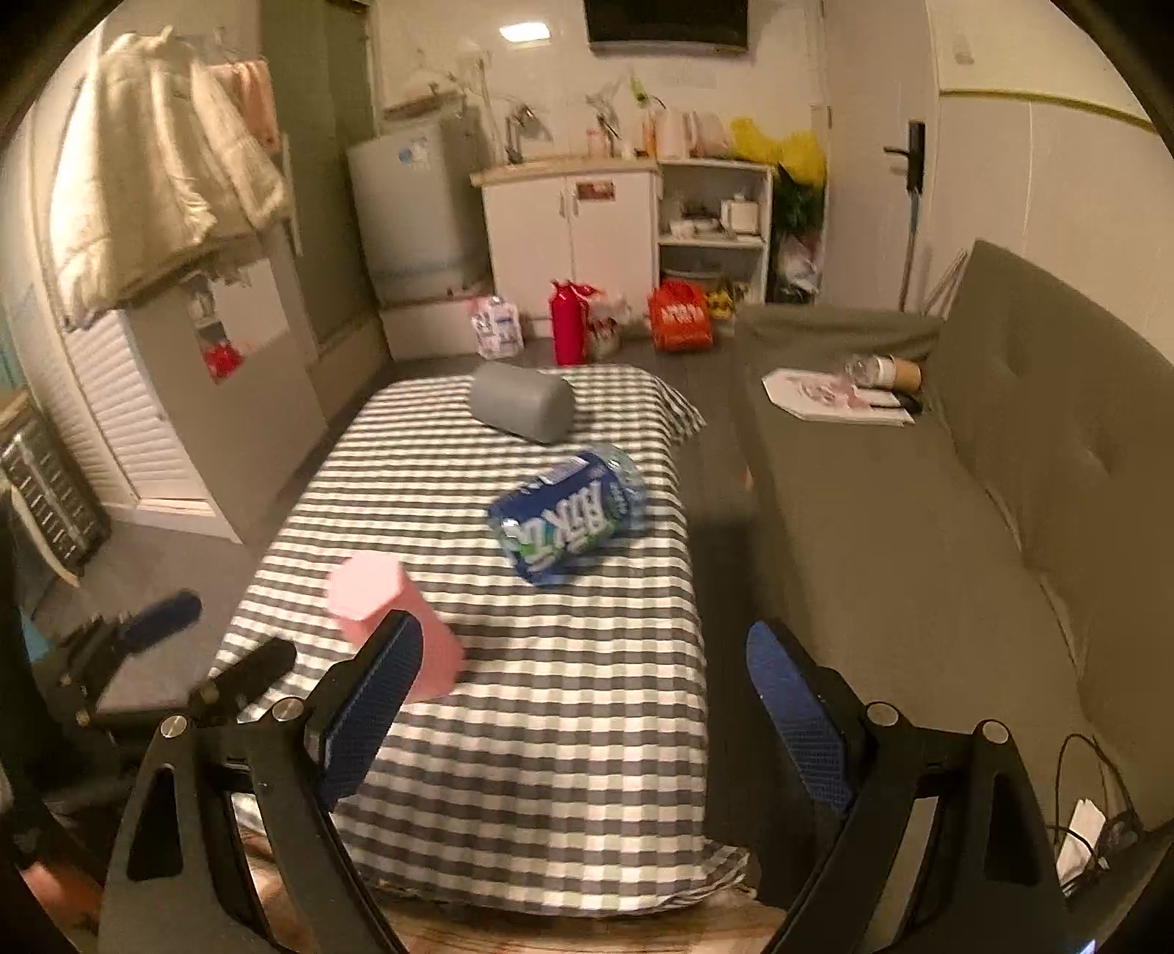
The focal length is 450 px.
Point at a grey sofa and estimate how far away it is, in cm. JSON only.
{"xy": [954, 513], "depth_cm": 62.2}
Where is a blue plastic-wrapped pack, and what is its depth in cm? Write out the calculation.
Location: (564, 513)
Edges: (546, 471), (594, 552)
Size in pixels = √((594 − 546)² + (552 − 471)²) = 94 px
True size ≈ 6.9 cm
Depth = focal length × true size ÷ size in pixels = 450 × 6.9 ÷ 94 = 33.0 cm
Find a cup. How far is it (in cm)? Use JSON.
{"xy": [372, 587], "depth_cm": 22.8}
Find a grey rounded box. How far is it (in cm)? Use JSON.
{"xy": [521, 400], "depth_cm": 44.6}
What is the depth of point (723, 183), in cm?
162.4
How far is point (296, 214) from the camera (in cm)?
120.6
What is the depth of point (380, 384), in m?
1.82
